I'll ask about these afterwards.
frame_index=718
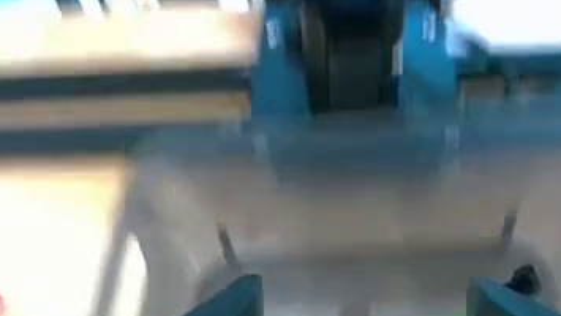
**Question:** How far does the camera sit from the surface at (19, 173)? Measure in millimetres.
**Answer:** 327

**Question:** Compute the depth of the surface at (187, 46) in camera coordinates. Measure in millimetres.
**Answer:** 393

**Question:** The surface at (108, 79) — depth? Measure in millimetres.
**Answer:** 354

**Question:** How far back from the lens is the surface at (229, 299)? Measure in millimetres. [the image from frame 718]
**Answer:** 91

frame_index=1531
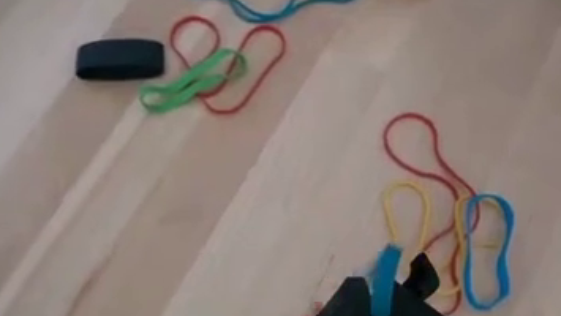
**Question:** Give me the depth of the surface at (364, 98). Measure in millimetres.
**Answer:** 353

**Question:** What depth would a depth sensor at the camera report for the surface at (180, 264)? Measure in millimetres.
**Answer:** 313

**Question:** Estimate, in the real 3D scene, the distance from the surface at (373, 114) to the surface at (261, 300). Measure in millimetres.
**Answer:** 145

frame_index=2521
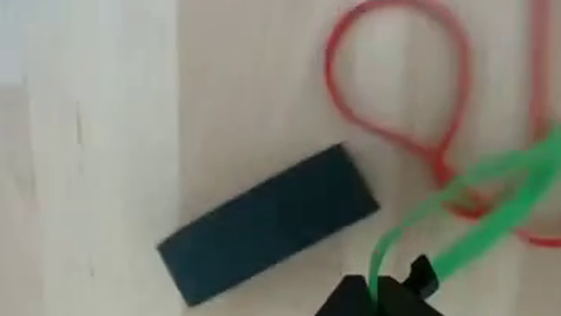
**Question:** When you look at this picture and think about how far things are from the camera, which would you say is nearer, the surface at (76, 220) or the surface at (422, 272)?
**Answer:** surface at (422, 272)

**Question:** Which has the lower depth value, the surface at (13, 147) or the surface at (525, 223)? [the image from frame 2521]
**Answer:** surface at (525, 223)

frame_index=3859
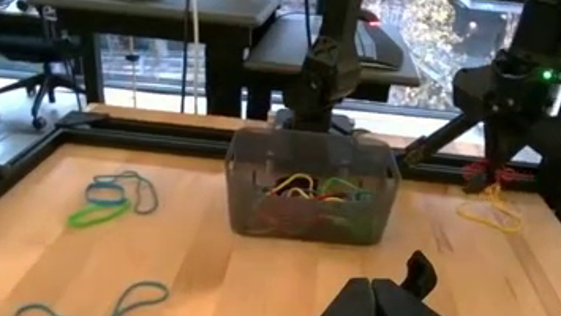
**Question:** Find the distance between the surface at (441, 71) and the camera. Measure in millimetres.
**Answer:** 3438

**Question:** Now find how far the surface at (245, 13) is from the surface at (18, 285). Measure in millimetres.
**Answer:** 707

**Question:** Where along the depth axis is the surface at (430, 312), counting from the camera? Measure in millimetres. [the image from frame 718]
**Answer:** 231

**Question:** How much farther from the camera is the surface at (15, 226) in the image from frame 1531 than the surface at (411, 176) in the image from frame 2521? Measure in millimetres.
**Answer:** 196

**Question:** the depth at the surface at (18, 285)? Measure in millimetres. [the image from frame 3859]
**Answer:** 476

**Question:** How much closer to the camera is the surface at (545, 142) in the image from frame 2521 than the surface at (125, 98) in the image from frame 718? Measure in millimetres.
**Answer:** 233

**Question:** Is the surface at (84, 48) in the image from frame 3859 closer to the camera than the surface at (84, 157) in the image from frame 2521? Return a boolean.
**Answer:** false

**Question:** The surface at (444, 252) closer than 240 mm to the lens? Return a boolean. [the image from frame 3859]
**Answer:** false

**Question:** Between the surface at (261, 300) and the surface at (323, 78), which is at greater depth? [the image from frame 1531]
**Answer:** surface at (323, 78)

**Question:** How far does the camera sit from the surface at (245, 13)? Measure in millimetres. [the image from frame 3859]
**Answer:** 1033

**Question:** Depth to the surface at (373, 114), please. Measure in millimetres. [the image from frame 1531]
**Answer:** 349

